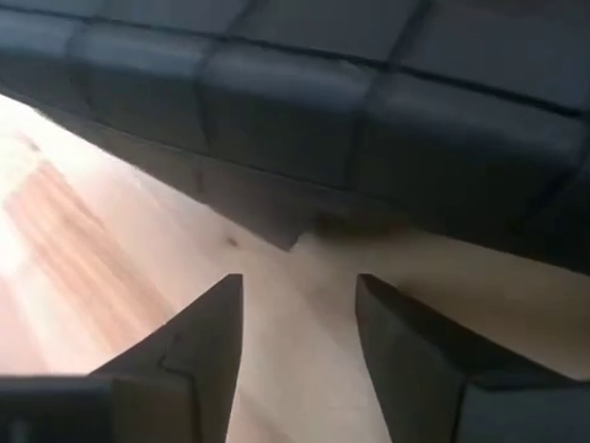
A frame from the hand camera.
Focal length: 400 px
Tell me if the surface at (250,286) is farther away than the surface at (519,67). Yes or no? yes
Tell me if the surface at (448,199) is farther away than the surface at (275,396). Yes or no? no
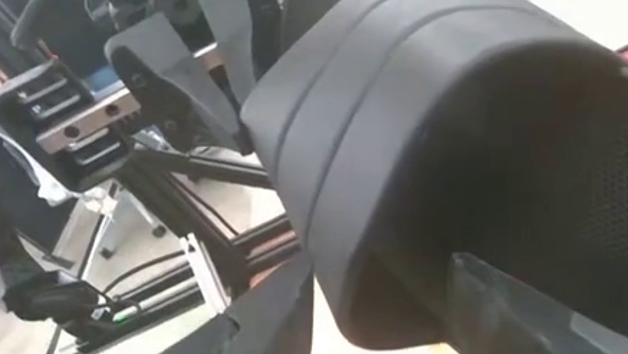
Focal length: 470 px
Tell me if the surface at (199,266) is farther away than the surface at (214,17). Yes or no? yes
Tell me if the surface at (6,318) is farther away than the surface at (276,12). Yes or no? yes
